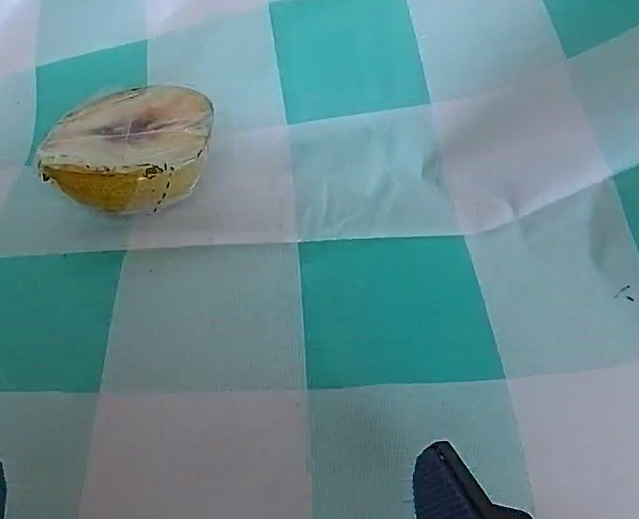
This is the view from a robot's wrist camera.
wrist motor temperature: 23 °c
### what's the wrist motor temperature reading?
23 °c

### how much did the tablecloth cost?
i can't tell its price from a photo.

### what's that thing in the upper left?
half a fruit in plastic wrap

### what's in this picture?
a halved yellow fruit wrapped in clear plastic sits on a green and white checkered tablecloth, with the dark tips of a gripper at the bottom edge.

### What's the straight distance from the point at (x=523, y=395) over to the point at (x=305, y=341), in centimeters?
6.4 centimetres.

